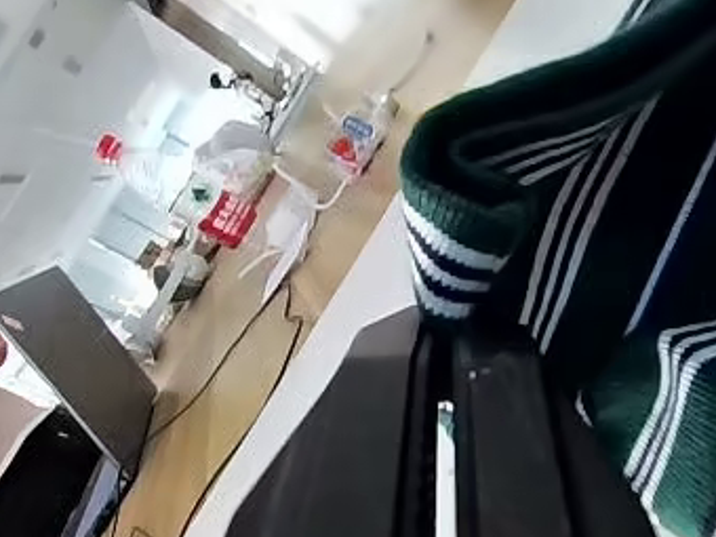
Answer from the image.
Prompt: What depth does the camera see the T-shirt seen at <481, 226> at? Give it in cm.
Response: Its depth is about 7.7 cm.

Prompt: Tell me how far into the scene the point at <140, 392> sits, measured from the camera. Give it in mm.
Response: Roughly 905 mm from the viewpoint.

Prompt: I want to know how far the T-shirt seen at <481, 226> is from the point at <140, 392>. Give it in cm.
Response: Just about 89.8 cm.

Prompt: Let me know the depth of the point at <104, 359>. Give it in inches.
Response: About 34.3 in from the camera.

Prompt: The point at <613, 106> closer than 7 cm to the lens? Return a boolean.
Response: False

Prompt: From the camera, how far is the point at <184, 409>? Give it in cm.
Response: Maybe 69.5 cm.

